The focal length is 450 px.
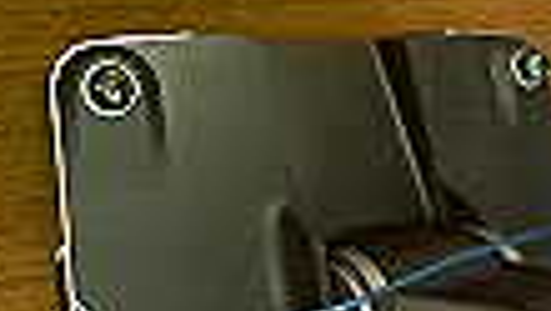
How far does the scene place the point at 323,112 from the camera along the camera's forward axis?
557 mm

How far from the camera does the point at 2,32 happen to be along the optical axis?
1.914ft

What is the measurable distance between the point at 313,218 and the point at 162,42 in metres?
0.25

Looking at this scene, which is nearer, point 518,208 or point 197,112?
point 197,112

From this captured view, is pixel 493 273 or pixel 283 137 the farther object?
pixel 283 137

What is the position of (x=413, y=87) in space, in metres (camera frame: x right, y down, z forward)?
(0.166, -0.083, 0.578)

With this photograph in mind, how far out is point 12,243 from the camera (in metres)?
0.61

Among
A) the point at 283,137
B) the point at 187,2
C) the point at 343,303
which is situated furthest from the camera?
the point at 187,2

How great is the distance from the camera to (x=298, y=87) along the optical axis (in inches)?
21.90

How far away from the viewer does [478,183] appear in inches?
22.84

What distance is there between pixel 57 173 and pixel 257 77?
8.93 inches

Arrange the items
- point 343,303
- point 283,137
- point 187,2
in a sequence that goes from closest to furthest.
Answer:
point 343,303 < point 283,137 < point 187,2

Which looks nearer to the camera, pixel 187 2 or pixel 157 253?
pixel 157 253

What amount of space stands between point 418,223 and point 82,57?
416mm

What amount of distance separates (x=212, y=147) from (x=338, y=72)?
0.21 m

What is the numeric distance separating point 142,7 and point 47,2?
0.13m

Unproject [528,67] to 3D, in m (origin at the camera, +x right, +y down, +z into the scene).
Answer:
(0.328, -0.115, 0.637)

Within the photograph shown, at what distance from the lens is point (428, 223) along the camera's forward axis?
551 mm

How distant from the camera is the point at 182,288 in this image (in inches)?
16.26

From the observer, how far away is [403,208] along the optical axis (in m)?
0.56

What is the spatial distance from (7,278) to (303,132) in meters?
0.48

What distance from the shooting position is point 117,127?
422 mm

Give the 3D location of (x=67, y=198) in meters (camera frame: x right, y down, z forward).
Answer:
(-0.188, 0.038, 0.392)
